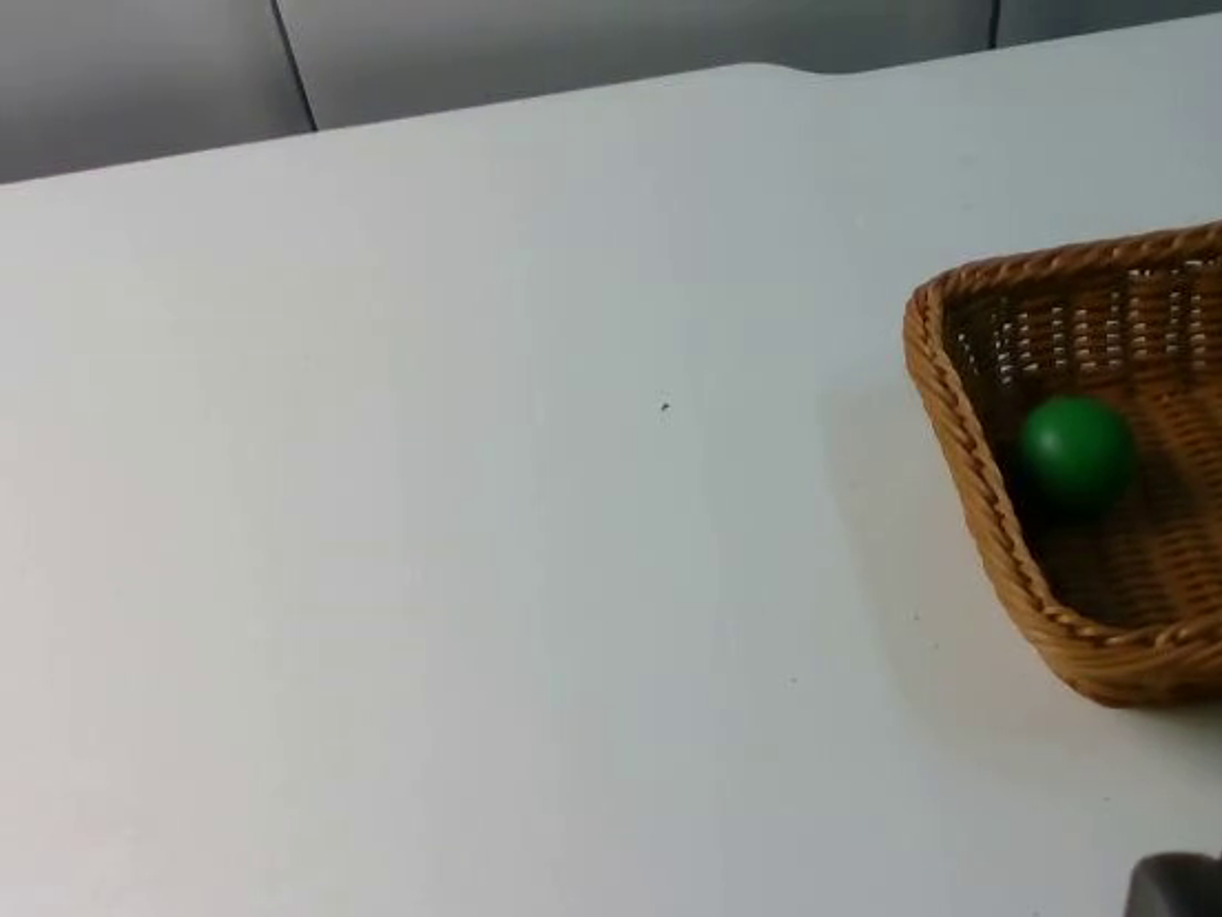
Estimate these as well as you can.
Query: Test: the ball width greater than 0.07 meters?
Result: no
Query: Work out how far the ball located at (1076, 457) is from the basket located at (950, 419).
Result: 0.051 meters
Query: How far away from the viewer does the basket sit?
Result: 0.475 meters
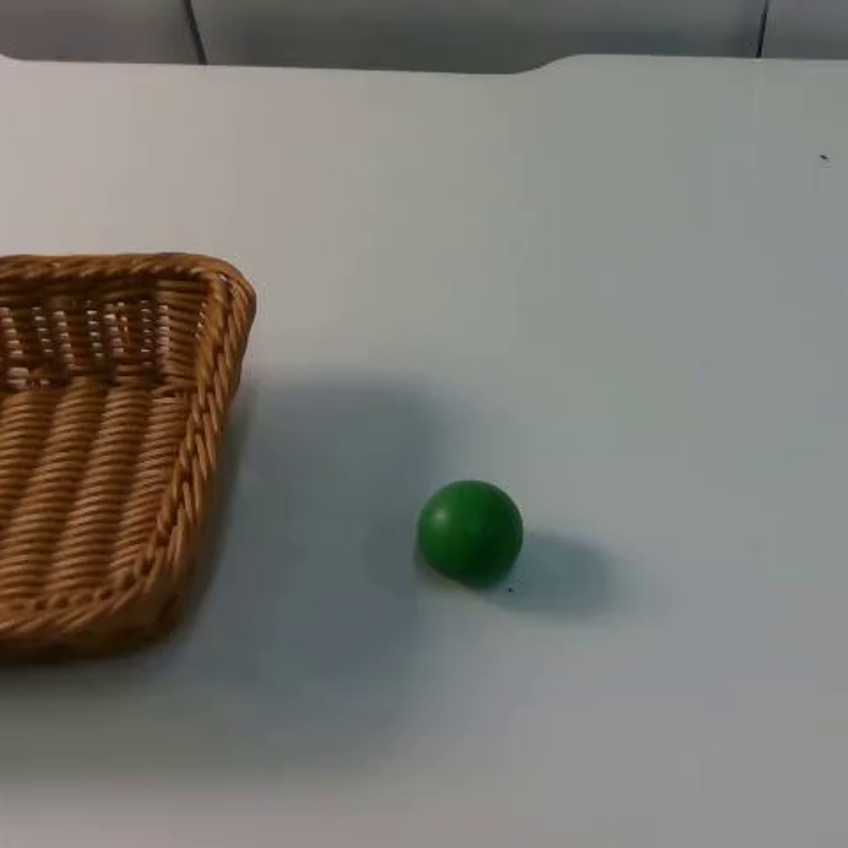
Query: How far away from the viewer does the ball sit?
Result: 0.431 meters
